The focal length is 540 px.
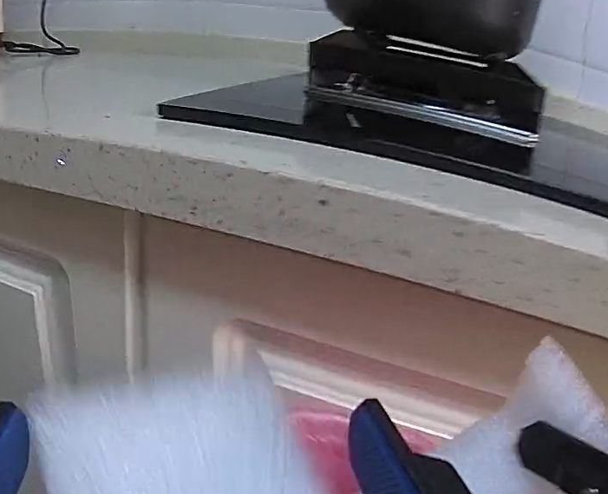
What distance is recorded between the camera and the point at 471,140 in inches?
14.74

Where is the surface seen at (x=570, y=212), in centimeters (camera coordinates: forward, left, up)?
(27.1, -14.9, 2.0)

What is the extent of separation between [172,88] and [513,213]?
33.0 cm

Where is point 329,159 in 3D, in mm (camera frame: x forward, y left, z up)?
(288, -14, 47)

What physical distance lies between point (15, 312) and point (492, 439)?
1.250 feet

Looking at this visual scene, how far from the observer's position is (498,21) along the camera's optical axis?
0.417m

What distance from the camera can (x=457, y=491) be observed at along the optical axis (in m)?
0.084

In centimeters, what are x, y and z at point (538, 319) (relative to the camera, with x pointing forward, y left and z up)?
(25.8, -12.3, -3.5)

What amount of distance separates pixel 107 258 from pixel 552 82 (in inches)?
27.06

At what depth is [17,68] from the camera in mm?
614

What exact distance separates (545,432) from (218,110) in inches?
10.52

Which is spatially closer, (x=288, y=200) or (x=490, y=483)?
(x=490, y=483)

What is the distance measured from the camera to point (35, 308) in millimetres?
386

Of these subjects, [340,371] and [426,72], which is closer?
[340,371]

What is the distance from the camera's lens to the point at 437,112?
1.409ft

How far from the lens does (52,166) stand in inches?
11.66

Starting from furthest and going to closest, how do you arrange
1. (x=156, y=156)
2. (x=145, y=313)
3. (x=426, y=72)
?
(x=426, y=72), (x=145, y=313), (x=156, y=156)

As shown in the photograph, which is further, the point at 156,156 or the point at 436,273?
the point at 156,156

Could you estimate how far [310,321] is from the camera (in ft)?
1.017

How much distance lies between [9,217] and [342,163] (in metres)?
0.252

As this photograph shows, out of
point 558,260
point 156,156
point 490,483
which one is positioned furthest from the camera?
point 156,156

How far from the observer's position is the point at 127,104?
0.384 meters

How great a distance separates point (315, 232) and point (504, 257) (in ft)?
0.300
